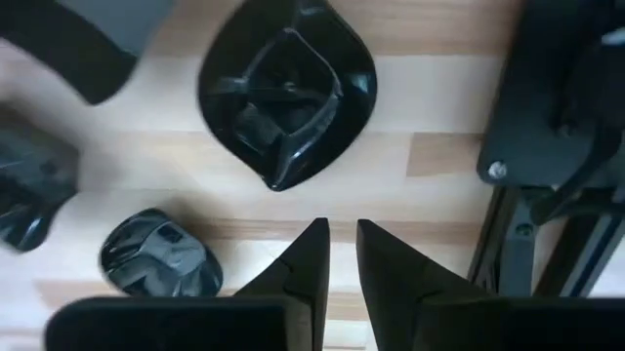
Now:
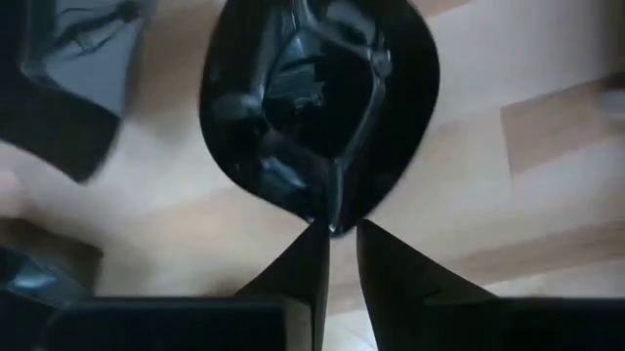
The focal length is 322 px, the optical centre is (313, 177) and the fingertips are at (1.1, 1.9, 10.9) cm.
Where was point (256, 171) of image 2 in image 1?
[231, 132]
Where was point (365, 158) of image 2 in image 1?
[311, 144]
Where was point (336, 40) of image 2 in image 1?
[317, 55]
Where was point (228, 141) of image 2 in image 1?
[216, 108]
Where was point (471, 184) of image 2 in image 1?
[377, 176]
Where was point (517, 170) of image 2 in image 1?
[410, 175]
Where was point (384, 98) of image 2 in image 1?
[335, 107]
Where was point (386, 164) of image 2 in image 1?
[325, 150]
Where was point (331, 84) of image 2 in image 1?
[303, 85]
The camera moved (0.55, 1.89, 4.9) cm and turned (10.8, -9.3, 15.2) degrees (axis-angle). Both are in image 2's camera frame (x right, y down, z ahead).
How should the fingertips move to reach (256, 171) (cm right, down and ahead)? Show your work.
Match in image 1: (231, 132)
Lens distortion: small
Without the rotation = (231, 132) rotated by (-10.8, 9.3, -15.2) degrees = (284, 208)
Disparity in y = 208 - 171 = 37 px
Pixels from centre = 208 - 177 = 31 px
Depth = (focal length × move down - pixels from centre × move ahead) / disparity = (322 × 1.89 - 31 × 4.9) / 37 = (608.58 - 151.9) / 37 = 456.68 / 37 = 12.3 cm
Right of the camera = (x - centre x) × depth / focal length = (256 - 313) × 12.3 / 322 = -2.2 cm
Down from the camera = (y - centre y) × depth / focal length = (171 - 177) × 12.3 / 322 = -0.2 cm
From the fingertips = (right, down, depth) - fingertips = (-2.2, -0.2, 12.3) - (1.1, 1.9, 10.9) = (-3.3, -2.1, 1.4) cm
Between the fingers? no
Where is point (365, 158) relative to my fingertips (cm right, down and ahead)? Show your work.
Match in image 1: (311, 144)
Lens distortion: small
Without the rotation = (311, 144) rotated by (-10.8, 9.3, -15.2) degrees = (363, 199)
Disparity in y = 199 - 158 = 41 px
Pixels from centre = 199 - 177 = 22 px
Depth = (focal length × move down - pixels from centre × move ahead) / disparity = (322 × 1.89 - 22 × 4.9) / 41 = (608.58 - 107.8) / 41 = 500.78 / 41 = 12.2 cm
Right of the camera = (x - centre x) × depth / focal length = (365 - 313) × 12.2 / 322 = 2.0 cm
Down from the camera = (y - centre y) × depth / focal length = (158 - 177) × 12.2 / 322 = -0.7 cm
From the fingertips = (right, down, depth) - fingertips = (2.0, -0.7, 12.2) - (1.1, 1.9, 10.9) = (0.9, -2.6, 1.3) cm
Between the fingers? no
